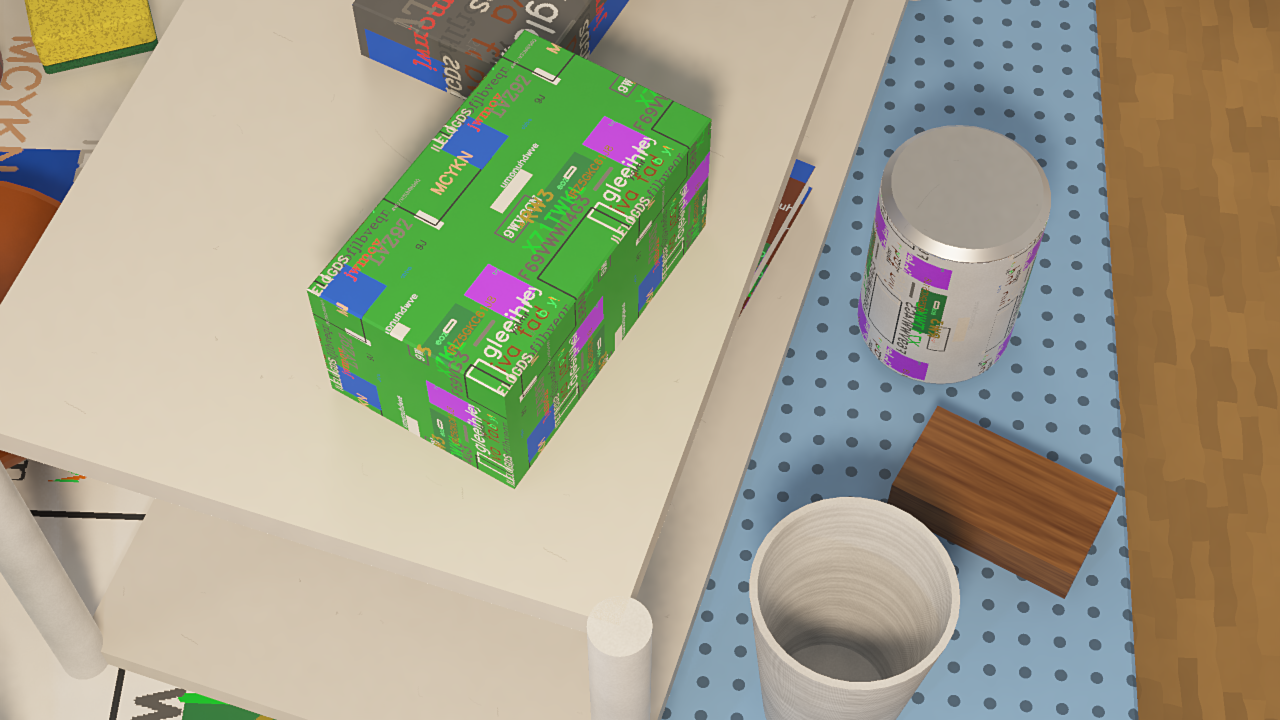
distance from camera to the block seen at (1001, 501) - 85.3 cm
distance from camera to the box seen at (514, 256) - 61.3 cm
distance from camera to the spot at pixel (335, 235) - 69.4 cm
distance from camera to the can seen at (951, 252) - 82.0 cm
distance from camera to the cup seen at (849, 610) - 81.3 cm
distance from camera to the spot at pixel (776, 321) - 91.2 cm
